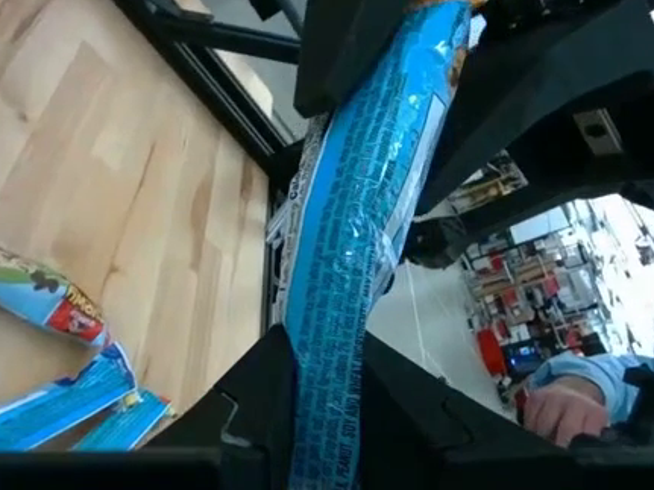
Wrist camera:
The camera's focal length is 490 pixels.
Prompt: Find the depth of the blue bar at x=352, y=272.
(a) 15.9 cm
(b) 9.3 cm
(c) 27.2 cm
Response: (b) 9.3 cm

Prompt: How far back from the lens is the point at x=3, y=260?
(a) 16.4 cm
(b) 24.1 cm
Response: (b) 24.1 cm

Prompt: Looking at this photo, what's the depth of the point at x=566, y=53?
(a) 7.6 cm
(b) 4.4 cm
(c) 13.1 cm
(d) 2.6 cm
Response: (c) 13.1 cm

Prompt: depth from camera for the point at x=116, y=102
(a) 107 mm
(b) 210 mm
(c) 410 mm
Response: (c) 410 mm

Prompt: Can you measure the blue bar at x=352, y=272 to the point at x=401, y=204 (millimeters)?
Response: 18 mm

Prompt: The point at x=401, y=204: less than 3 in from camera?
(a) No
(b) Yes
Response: (a) No

